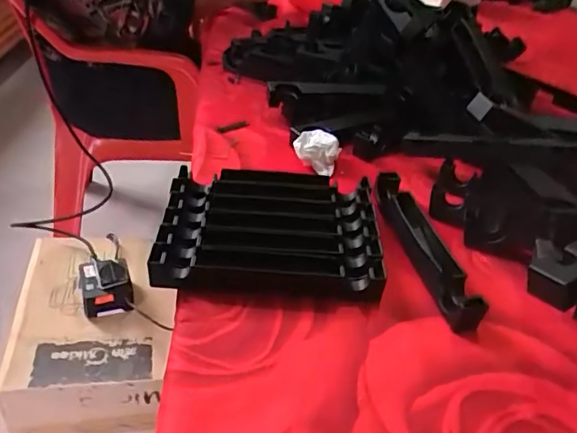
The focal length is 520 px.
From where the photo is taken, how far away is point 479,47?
0.803m

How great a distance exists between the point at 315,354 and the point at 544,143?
36.9 cm

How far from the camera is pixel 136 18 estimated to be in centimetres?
81.4

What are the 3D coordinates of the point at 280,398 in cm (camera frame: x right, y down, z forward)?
(-0.6, 12.7, 36.6)

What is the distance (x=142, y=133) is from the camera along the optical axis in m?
0.948

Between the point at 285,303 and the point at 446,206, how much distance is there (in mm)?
234

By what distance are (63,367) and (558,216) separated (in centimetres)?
64.0

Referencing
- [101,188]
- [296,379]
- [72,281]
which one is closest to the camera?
[296,379]

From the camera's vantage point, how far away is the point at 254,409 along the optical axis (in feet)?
1.175

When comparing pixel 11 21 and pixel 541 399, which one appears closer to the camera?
pixel 541 399

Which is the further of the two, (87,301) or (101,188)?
(101,188)

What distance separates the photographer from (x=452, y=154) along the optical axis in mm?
626

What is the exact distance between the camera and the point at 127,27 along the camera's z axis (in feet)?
2.732

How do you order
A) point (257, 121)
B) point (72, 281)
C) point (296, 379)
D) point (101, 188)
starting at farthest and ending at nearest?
point (101, 188) > point (72, 281) > point (257, 121) > point (296, 379)

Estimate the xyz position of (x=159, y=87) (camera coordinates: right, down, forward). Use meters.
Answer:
(-0.214, -0.214, 0.867)

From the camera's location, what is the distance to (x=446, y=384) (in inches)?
15.46

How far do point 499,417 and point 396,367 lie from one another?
78 mm

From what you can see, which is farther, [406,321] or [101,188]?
[101,188]

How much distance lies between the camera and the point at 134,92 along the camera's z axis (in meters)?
0.884

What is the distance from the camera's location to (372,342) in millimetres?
420

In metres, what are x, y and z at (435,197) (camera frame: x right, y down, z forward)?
(0.164, -0.022, 0.583)

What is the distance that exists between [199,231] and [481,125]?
355mm

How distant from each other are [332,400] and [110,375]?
17.75 inches
